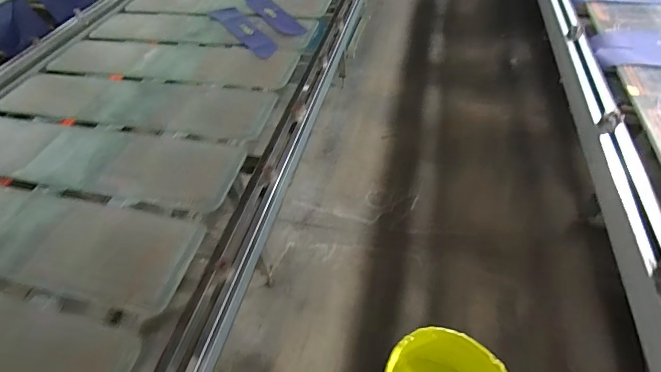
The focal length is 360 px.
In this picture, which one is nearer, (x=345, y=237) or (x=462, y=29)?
(x=345, y=237)

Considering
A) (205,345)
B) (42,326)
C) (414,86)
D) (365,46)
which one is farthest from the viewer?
(365,46)

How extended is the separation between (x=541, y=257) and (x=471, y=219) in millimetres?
286

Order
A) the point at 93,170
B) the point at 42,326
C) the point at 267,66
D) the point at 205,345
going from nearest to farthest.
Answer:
the point at 205,345 → the point at 42,326 → the point at 93,170 → the point at 267,66

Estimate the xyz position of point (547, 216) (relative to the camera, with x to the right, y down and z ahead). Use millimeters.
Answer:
(859, 117, 1466)

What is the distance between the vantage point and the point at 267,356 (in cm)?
120.5

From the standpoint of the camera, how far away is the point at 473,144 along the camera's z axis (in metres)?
1.695

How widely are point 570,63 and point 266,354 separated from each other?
1.227m

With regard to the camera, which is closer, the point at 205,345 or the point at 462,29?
the point at 205,345

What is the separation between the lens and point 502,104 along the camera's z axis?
182.0cm

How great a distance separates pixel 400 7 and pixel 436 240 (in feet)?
5.793

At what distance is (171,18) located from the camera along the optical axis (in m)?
1.243

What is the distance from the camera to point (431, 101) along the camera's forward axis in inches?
74.86

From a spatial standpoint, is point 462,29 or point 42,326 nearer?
point 42,326

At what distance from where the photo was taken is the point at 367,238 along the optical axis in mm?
1454

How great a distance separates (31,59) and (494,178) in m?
1.748

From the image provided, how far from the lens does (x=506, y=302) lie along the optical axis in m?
1.314

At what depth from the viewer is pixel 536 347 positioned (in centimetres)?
117.8

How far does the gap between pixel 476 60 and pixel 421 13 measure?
0.560m

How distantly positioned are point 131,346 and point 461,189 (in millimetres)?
1390

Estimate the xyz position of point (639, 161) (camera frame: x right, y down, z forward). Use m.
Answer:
(0.608, -0.050, 0.732)

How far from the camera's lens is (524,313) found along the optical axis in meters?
1.264

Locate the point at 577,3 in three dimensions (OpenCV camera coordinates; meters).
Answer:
(0.807, -0.596, 1.184)
